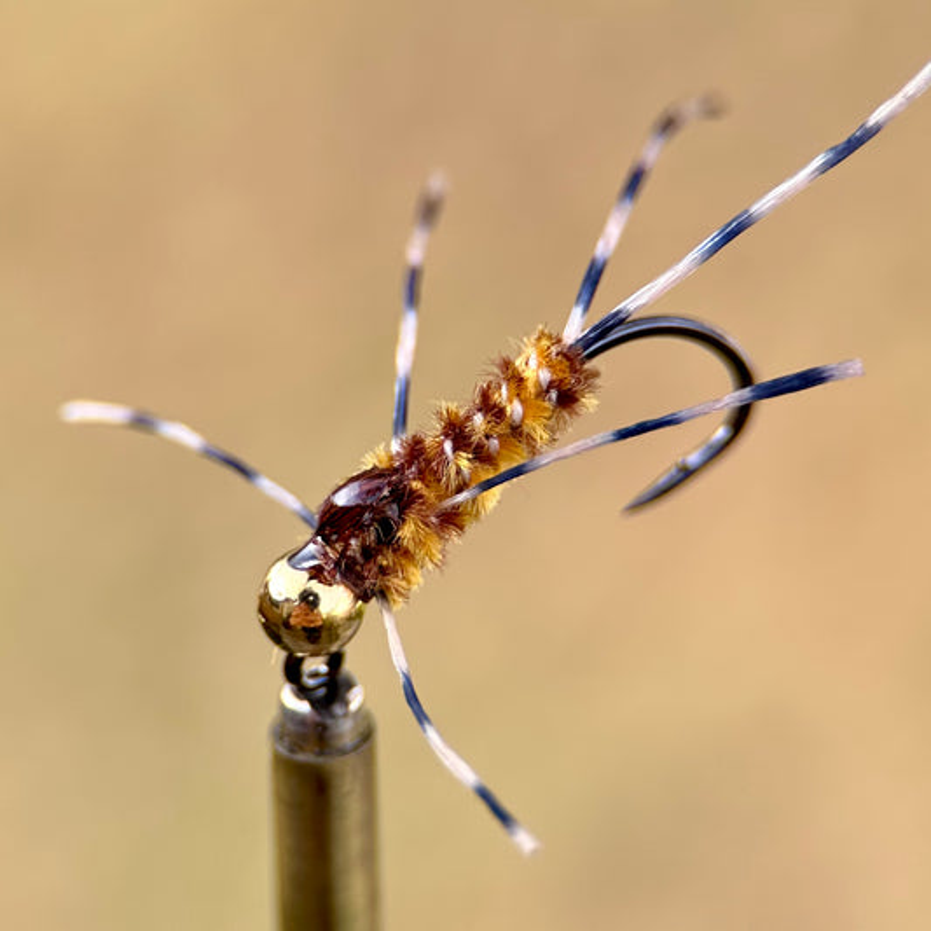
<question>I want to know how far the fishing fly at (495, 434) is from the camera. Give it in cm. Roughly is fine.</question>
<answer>6 centimeters</answer>
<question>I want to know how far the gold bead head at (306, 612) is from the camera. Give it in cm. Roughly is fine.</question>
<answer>5 centimeters</answer>
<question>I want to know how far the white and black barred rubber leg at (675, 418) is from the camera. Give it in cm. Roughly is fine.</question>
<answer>5 centimeters</answer>
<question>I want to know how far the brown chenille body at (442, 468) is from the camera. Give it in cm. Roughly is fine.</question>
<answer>6 centimeters</answer>
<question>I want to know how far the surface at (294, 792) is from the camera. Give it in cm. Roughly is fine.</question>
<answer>6 centimeters</answer>
